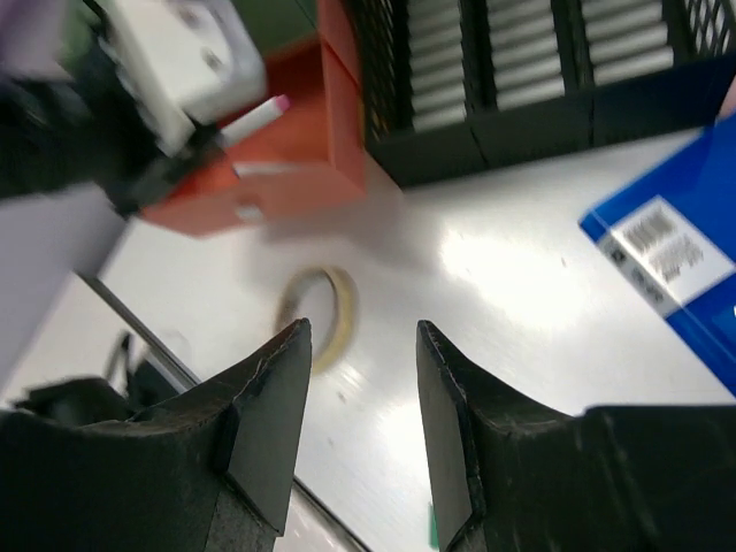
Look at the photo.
the blue plastic folder near [665, 230] depth value (cm) = 32
the marker near [259, 117] forward offset from fingertips along the tool axis (cm) = 14
required lateral move for the blue plastic folder near [665, 230] = right
the marker near [259, 117] left-right offset from the gripper axis (cm; use signs: + is left) = 6
